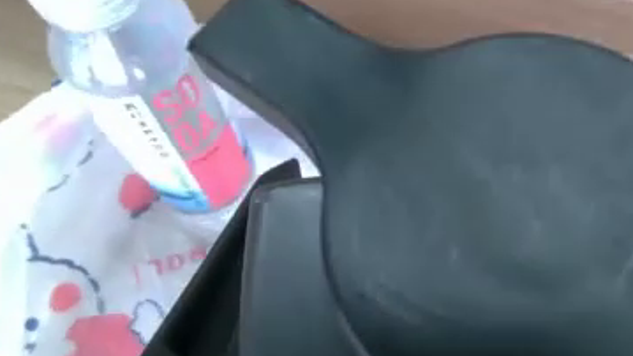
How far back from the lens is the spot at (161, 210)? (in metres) 0.382
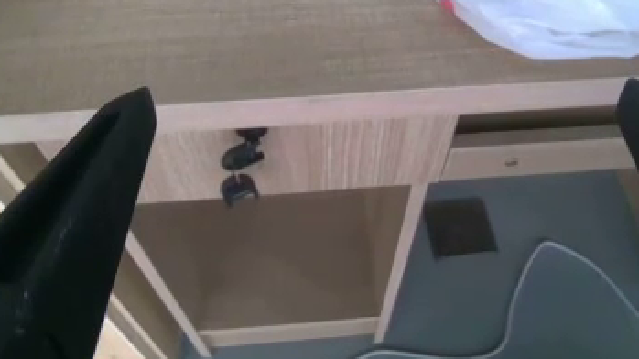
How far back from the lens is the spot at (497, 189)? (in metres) 1.175
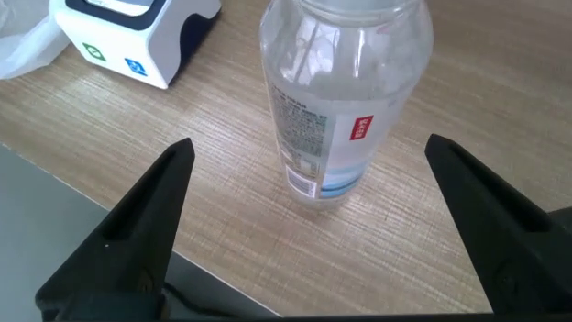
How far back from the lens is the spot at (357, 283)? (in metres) 0.208
